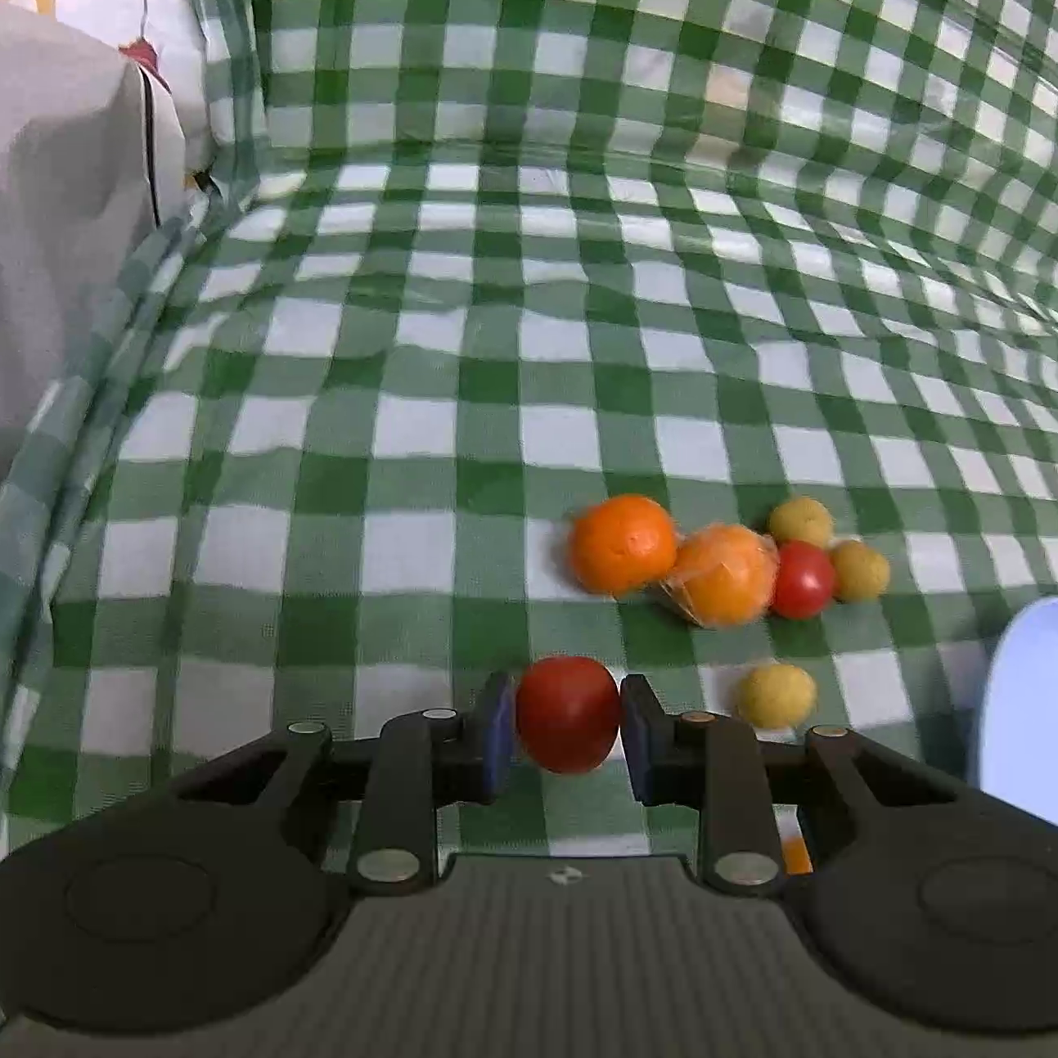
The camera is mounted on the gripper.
> Does the red tomato at 567,702 need to move down or up in the image so that it reaches the green checked cloth at 507,263?
A) up
B) down
A
> Select farther or closer: relative to the camera, which way must the green checked cloth at 507,263 move to reach the red tomato at 567,702?
A) closer
B) farther
A
> Is the 1.6 cm finger gap too small to fit the small orange fruit at 626,539?
A) No
B) Yes
B
> Depth relative to the camera, the small orange fruit at 626,539 vs the green checked cloth at 507,263: closer or farther?
A) closer
B) farther
A
